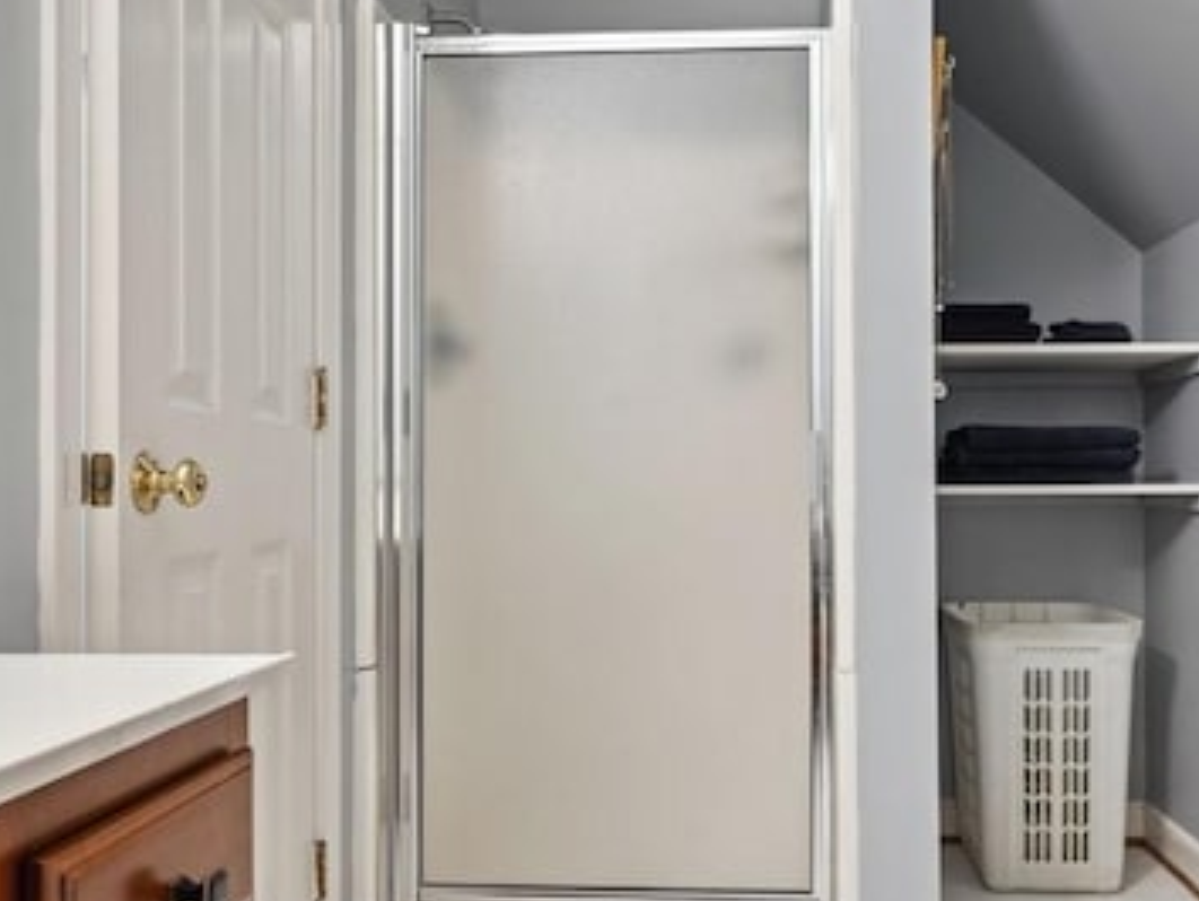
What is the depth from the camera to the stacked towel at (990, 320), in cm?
274.0
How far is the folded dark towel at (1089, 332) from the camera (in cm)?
273.9
